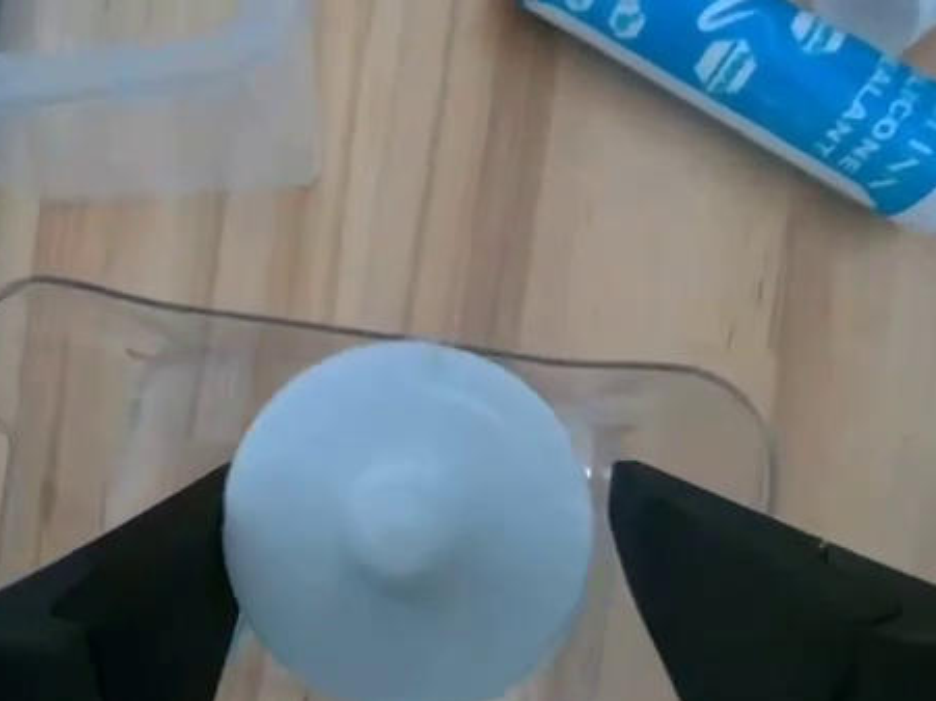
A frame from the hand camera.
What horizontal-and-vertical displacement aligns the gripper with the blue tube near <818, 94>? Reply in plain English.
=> Translate 15.8 cm right and 7.1 cm up.
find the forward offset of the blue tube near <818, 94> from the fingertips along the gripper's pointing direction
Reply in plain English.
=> 18.0 cm forward.
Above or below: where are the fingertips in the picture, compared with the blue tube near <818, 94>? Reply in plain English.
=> The fingertips appear below the blue tube near <818, 94> in the picture.
